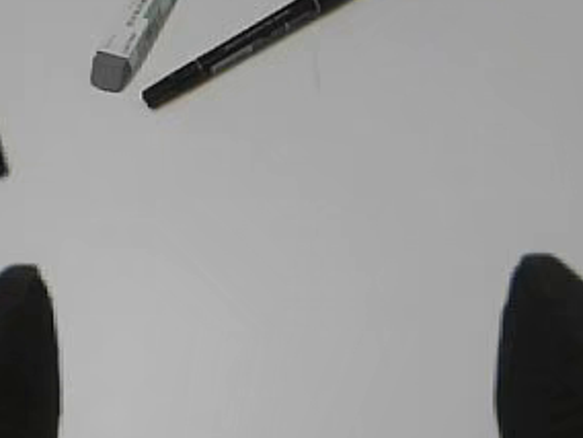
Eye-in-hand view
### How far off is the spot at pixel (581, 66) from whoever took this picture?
Depth: 426mm.

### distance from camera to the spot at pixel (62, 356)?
The camera is 374mm from the spot at pixel (62, 356).

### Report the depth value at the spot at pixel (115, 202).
Roughly 406mm.

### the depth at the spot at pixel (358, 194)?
The depth is 401mm.

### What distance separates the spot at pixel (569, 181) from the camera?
About 398mm from the camera.

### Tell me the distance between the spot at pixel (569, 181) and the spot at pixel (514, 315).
296mm or so.

